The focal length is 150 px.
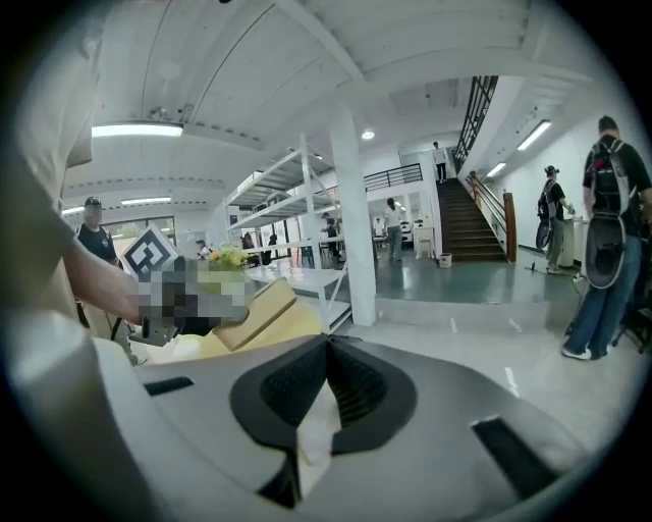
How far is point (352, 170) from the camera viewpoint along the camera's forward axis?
1.47 meters

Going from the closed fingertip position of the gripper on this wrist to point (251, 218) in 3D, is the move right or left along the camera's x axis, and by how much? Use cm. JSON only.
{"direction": "left", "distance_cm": 96.5}

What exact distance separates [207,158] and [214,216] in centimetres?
271.5

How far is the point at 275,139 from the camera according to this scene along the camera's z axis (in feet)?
6.79

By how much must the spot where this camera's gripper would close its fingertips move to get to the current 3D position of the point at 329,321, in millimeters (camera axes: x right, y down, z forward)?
(35, 614, 1414)

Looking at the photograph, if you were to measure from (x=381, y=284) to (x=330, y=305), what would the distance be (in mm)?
947

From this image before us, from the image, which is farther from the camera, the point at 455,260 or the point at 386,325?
the point at 455,260

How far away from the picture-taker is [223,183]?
3331mm

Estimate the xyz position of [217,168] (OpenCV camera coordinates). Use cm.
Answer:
(-234.8, -190.3, 262.0)

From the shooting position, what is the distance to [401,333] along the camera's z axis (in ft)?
4.53

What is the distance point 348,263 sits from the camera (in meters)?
1.65

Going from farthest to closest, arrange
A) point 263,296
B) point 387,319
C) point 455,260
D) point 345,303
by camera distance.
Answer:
point 455,260 → point 345,303 → point 387,319 → point 263,296

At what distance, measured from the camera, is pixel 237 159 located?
2.50 metres

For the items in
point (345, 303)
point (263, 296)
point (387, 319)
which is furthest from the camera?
point (345, 303)

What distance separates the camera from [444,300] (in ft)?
4.29

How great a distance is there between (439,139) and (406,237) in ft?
15.47

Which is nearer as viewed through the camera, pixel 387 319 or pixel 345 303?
pixel 387 319

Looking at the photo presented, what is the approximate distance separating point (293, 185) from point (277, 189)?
0.26m

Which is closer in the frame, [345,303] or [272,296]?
[272,296]

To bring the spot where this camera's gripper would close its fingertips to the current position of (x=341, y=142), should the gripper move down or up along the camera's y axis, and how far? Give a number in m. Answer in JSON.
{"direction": "up", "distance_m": 1.315}

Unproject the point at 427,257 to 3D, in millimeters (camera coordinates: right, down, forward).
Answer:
(2447, 4, 3355)

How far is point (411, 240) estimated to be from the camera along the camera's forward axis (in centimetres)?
549.7

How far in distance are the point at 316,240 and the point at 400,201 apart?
6716mm

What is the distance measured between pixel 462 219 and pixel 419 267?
209.9 centimetres

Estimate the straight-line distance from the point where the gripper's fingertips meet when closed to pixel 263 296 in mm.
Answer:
167

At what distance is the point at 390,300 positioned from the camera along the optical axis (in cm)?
159.8

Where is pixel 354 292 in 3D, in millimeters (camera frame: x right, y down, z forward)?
(303, 389, 1675)
